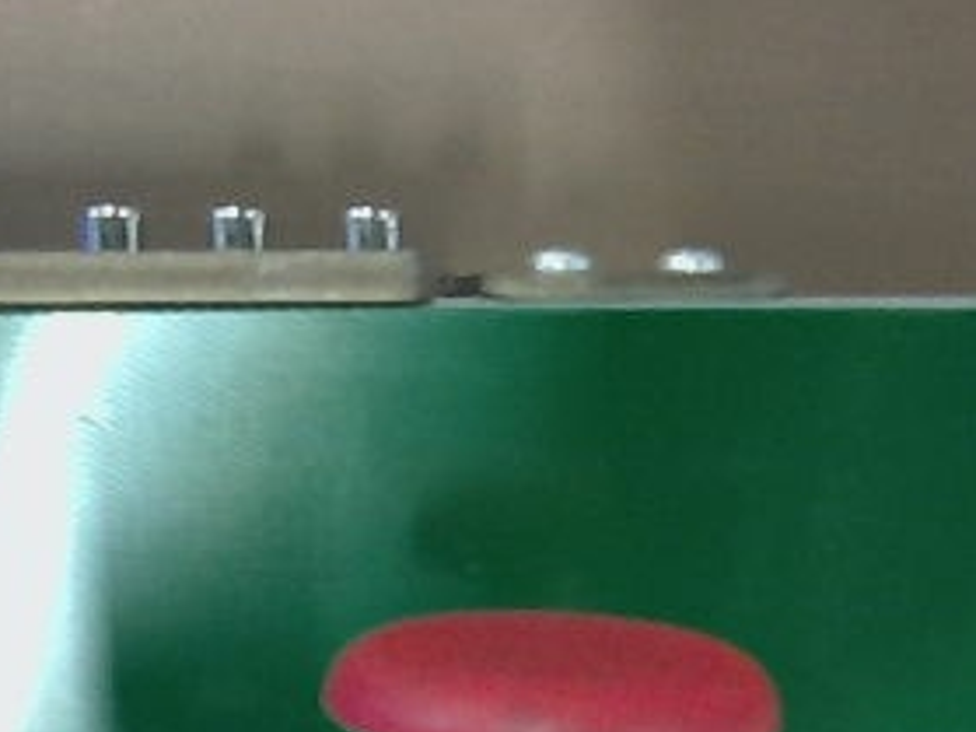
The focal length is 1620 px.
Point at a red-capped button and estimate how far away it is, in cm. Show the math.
Location: (522, 712)
Opposite edges: (326, 701), (777, 730)
Size in pixels = √((777 - 326)² + (730 - 701)²) = 452 px
True size ≈ 4.1 cm
Depth = focal length × true size / size in pixels = 1620 × 4.1 / 452 = 14.7 cm
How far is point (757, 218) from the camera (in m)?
0.24
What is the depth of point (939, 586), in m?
0.18
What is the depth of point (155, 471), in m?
0.18
